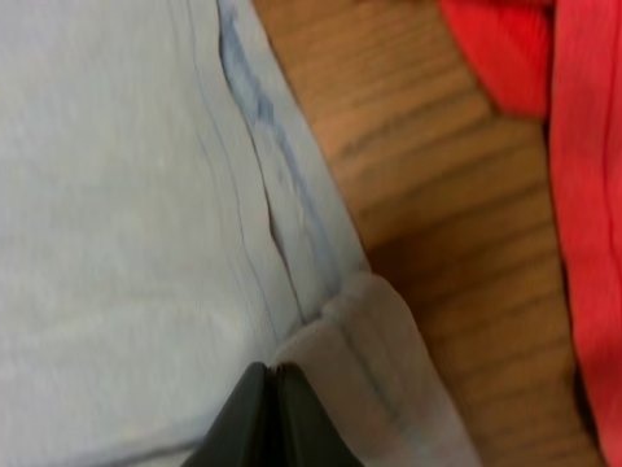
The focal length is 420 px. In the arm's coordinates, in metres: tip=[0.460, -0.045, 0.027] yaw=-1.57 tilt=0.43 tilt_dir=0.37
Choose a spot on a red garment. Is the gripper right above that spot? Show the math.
Red garment: pixel (620, 117)
Spot straight below the gripper: (289, 345)
Gap right in the picture ≈ 0.082 m
Gap up in the picture ≈ 0.063 m
Picture right, in the arm's axes = (cos(yaw), sin(yaw)) = (cos(-1.57), sin(-1.57)) = (0.001, -1.000)
Picture up, in the arm's axes = (-sin(yaw), cos(yaw)) = (1.000, 0.001)
Move = gap right × picture right + gap up × picture up = 0.082 × (0.001, -1.000) + 0.063 × (1.000, 0.001) = (0.063, -0.082) m
Target = tip + move = (0.460, -0.045) + (0.063, -0.082) = (0.523, -0.127) m
Distance to move = √(0.063² + (-0.082)²) = 0.103 m
Lined up (within 0.02 m)? 0.103 ≥ 0.02, so no
